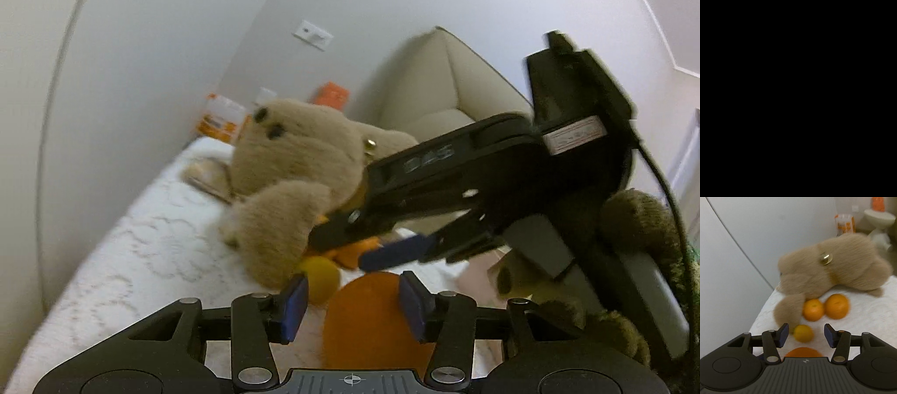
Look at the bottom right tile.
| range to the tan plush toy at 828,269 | 0.174 m. |
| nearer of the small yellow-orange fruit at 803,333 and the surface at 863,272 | The surface at 863,272. |
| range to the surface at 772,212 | 0.442 m. |
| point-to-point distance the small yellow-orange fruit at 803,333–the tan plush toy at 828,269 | 0.116 m. |
